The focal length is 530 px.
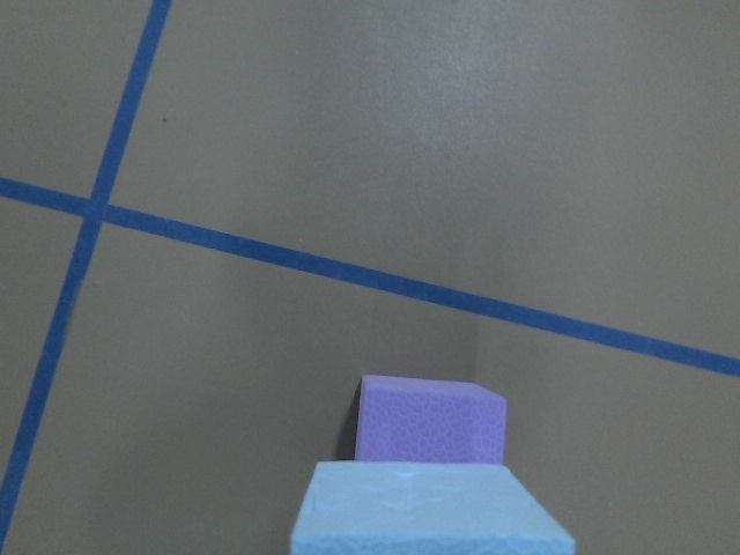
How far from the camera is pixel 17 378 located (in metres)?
0.277

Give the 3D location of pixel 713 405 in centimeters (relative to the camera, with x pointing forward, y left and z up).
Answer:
(29.2, -18.9, -7.1)

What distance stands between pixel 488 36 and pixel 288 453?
0.841ft

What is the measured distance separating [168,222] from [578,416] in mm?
245

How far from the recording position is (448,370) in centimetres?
28.7

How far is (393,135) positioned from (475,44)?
0.235 feet

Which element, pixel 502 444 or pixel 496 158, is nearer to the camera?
pixel 502 444

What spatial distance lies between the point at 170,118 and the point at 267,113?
0.053 m

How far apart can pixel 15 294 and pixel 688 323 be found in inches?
14.34

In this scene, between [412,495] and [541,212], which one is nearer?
[412,495]

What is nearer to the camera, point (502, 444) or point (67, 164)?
point (502, 444)

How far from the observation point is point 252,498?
0.909 feet

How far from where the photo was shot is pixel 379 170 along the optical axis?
0.295m

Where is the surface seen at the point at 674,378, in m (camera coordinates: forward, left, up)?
(0.292, -0.167, -0.057)

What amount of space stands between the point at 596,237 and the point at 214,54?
235mm

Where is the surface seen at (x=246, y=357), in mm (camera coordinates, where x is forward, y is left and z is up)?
(283, 65, -44)

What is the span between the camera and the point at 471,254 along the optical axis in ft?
0.961

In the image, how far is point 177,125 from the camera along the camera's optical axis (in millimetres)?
292

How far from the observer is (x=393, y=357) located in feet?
0.939

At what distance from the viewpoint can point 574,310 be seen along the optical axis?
11.53 inches

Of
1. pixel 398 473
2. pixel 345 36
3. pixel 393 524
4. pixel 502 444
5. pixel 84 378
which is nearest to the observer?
pixel 393 524

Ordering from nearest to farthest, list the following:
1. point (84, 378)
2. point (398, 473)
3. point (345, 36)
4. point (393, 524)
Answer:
point (393, 524)
point (398, 473)
point (84, 378)
point (345, 36)

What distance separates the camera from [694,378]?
0.292 m
